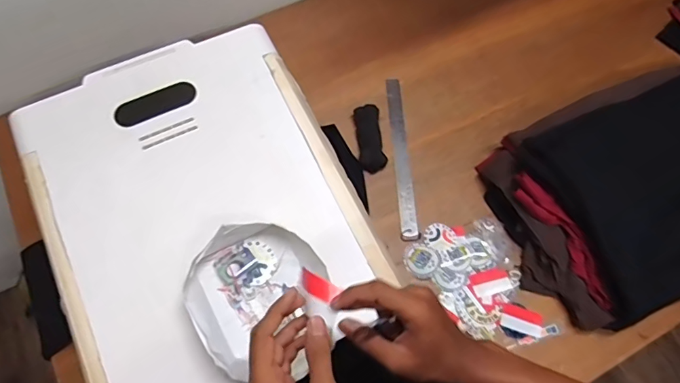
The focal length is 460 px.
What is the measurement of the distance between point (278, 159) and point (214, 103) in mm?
134

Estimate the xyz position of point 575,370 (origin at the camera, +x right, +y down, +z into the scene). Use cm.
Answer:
(38.3, 29.0, 75.2)

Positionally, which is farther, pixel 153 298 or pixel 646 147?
pixel 646 147

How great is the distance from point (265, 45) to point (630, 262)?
1449 millimetres

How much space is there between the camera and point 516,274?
2.556 feet

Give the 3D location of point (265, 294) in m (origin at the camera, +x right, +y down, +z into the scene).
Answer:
(-0.095, 0.130, 0.587)

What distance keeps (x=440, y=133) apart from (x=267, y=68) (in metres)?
0.35

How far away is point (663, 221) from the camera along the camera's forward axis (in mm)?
1404

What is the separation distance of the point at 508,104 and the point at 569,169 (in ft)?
2.36

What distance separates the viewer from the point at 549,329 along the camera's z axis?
755mm

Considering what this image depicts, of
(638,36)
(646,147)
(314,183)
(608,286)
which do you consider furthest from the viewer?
(646,147)

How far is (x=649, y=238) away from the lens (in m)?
1.48

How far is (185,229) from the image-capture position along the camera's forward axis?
64.3 centimetres

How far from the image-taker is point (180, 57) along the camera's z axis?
72.2 cm

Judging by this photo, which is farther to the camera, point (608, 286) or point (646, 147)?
point (646, 147)

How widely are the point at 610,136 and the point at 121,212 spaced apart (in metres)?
1.30

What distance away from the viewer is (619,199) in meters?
1.45

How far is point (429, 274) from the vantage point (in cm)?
77.1

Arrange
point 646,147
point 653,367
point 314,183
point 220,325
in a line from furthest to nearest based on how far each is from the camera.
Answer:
point 653,367
point 646,147
point 314,183
point 220,325

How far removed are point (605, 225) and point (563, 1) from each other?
81.2cm

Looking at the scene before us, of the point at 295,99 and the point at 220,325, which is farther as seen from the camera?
the point at 295,99

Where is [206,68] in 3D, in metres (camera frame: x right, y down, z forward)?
(-0.205, -0.188, 0.710)

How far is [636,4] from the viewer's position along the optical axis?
3.384ft
